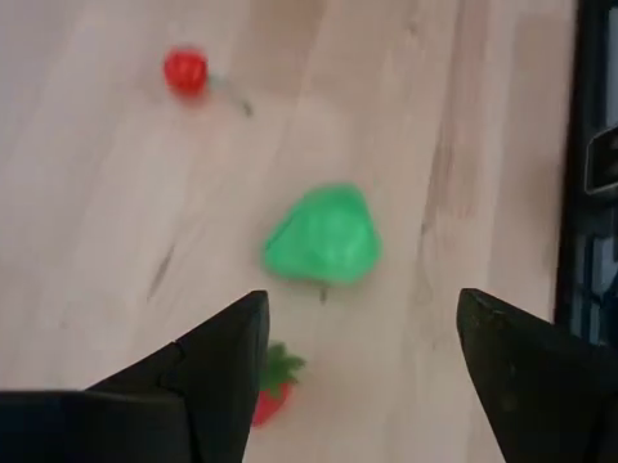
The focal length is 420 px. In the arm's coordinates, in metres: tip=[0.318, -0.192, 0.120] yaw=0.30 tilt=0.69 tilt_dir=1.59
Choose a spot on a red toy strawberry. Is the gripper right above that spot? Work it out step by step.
Red toy strawberry: at (278, 380)
Where the gripper would land: (283, 338)
Offset right in the image ≈ -0.002 m
Offset up in the image ≈ -0.021 m
Image right, in the arm's axes = (cos(yaw), sin(yaw)) = (cos(0.30), sin(0.30)) = (0.955, 0.296)
Image up, in the arm's axes = (-sin(yaw), cos(yaw)) = (-0.296, 0.955)
Move = offset right * image right + offset up * image up = -0.002 * (0.955, 0.296) + (-0.021) * (-0.296, 0.955) = (0.004, -0.021) m
Goal = tip + move = (0.318, -0.192) + (0.004, -0.021) = (0.322, -0.213) m
Length of the move = sqrt(0.004^2 + (-0.021)^2) = 0.021 m
Lined up (within 0.02 m)? 0.021 >= 0.02, so no
